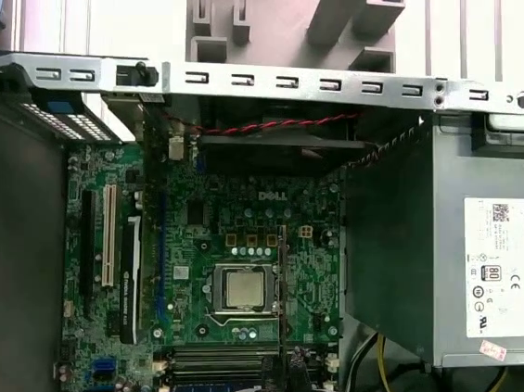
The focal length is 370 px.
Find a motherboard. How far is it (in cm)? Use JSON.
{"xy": [175, 272], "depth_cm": 32.5}
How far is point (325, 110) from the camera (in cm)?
19.1
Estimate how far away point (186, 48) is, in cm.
34.4
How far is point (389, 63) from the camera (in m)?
0.32
